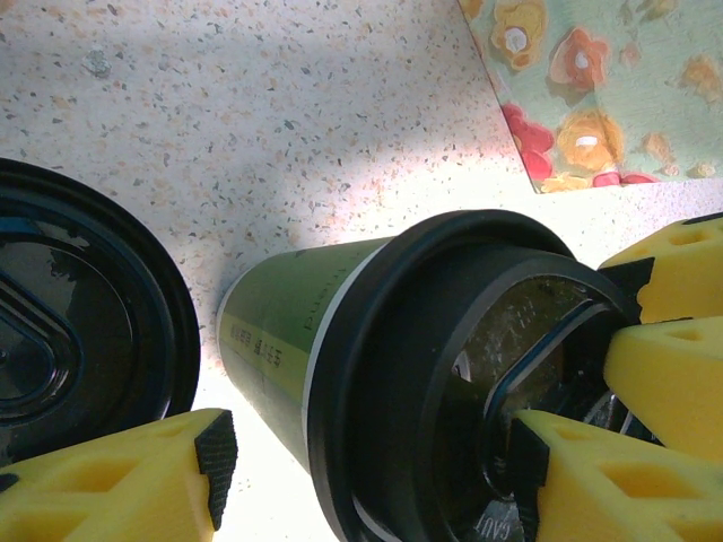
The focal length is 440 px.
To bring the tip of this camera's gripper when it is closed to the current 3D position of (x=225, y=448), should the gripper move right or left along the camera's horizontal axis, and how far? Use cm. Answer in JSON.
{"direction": "left", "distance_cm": 2.9}

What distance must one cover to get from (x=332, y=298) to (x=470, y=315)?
30 millimetres

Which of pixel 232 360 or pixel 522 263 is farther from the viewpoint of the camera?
pixel 232 360

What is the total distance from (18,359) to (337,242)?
0.13 m

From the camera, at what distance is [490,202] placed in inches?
10.81

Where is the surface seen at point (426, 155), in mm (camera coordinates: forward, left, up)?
(240, -35, 63)

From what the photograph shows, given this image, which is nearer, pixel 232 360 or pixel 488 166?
pixel 232 360

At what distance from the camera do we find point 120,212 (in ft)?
0.34

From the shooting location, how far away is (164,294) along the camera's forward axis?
4.28 inches

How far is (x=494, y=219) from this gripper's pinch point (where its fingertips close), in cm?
5.5

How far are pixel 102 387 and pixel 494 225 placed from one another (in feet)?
0.36

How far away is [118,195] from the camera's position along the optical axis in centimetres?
15.5

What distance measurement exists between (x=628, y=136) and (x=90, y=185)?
0.25 metres

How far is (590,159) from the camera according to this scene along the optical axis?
259mm

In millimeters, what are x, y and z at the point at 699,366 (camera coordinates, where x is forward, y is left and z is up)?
(82, -64, -18)

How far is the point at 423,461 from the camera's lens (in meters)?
0.08

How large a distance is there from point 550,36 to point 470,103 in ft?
0.17

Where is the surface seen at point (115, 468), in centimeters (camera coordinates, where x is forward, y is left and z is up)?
(7.1, 4.0, -3.2)

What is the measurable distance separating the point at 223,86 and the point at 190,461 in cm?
14.8

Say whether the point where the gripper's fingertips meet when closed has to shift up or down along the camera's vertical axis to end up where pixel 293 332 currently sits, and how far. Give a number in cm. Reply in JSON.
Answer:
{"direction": "up", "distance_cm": 1.9}

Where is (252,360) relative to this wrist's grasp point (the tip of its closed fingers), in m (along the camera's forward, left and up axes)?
(0.036, 0.033, 0.008)

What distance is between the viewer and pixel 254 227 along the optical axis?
18.5 cm

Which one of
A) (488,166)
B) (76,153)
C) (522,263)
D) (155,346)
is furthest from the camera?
(488,166)

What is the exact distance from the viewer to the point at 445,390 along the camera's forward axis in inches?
3.14

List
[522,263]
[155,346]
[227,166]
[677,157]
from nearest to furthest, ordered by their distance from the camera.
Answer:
[522,263] → [155,346] → [227,166] → [677,157]

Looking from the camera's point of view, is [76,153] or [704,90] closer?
[76,153]

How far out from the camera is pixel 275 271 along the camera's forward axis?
0.15 m
